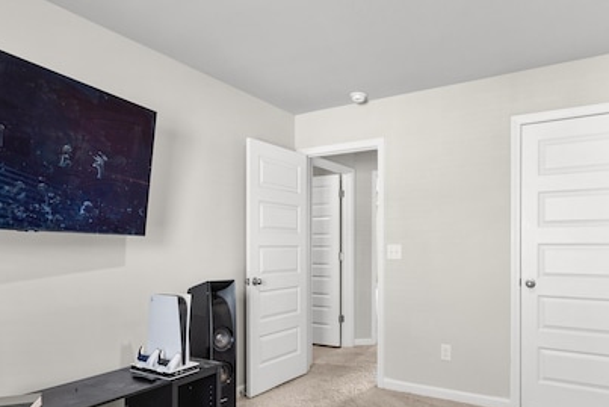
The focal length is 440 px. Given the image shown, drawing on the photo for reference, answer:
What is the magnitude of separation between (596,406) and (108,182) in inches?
132

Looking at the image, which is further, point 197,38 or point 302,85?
point 302,85

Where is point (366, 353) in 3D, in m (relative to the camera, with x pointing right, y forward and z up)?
(0.71, 4.79, -1.70)

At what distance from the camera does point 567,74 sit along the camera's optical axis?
3.05 metres

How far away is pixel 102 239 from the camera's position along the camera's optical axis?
263 centimetres

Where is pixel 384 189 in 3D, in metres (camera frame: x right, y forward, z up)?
(0.69, 3.74, 0.10)

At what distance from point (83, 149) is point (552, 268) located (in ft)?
9.81

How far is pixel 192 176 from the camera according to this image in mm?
3216

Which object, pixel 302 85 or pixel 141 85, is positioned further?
pixel 302 85

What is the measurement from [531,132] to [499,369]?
175cm

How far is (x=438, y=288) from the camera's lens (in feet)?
11.1

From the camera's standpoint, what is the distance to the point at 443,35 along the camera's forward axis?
2.72 m

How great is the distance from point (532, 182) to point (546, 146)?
0.27m

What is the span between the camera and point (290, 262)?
385 cm

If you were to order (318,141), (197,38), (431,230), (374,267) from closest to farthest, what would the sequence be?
(197,38) < (431,230) < (318,141) < (374,267)

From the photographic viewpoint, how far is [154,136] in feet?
9.33

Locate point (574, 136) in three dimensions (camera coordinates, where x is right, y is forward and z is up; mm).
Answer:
(1865, 2975, 451)

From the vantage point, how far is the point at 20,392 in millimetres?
2155

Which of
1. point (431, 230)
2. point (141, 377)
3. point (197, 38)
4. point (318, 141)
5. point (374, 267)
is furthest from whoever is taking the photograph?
point (374, 267)

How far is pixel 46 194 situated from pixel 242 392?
2.15 meters

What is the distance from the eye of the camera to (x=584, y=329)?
2812 mm

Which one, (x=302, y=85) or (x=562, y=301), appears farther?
(x=302, y=85)

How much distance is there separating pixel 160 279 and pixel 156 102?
3.78ft
